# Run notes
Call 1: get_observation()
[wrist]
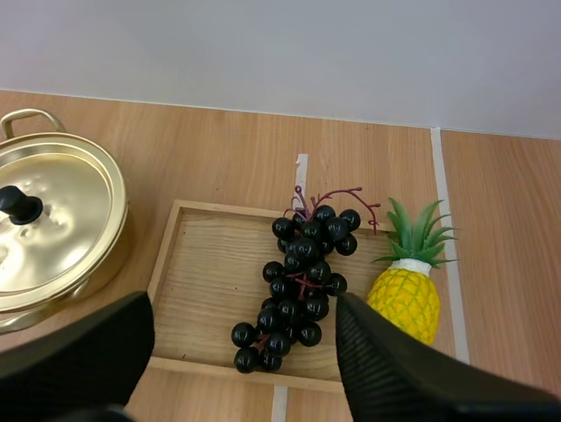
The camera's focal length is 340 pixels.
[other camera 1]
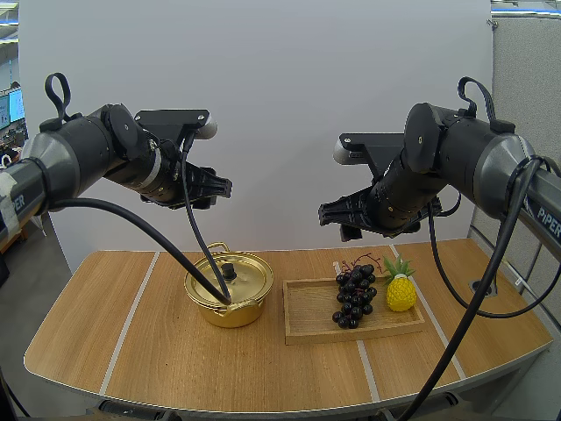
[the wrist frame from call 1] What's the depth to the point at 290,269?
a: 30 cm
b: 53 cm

a

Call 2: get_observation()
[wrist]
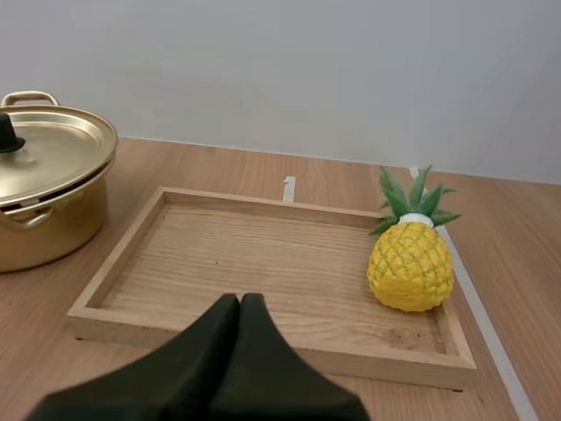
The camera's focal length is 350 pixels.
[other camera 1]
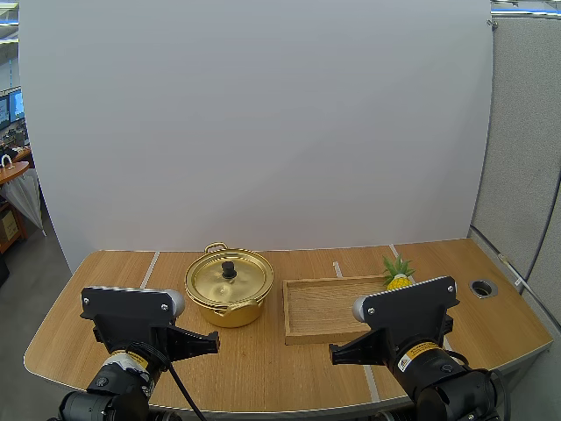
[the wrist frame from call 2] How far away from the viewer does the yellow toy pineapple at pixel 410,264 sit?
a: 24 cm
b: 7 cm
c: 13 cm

a

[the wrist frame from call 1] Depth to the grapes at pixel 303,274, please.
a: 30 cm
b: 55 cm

a

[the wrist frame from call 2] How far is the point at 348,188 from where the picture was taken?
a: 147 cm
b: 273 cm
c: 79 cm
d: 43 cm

d

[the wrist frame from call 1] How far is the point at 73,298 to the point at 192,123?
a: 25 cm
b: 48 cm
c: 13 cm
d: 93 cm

a

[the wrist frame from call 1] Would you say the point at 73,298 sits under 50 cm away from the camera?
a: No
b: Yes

b

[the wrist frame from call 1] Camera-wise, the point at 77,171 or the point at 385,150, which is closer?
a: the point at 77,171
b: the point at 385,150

a

